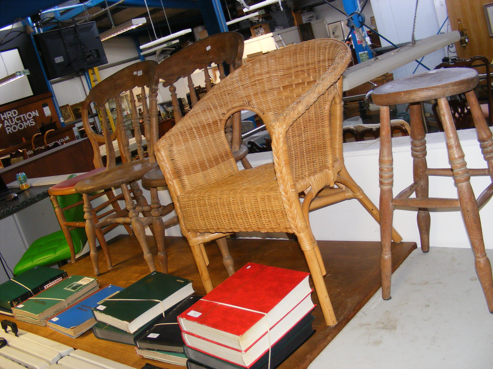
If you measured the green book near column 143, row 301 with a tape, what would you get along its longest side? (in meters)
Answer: That's around 0.3 metres.
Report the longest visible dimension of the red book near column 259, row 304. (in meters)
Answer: About 0.3 metres.
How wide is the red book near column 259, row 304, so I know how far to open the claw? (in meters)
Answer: I'd estimate 0.2 metres.
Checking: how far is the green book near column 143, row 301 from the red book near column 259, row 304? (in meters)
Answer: Approximately 0.4 metres.
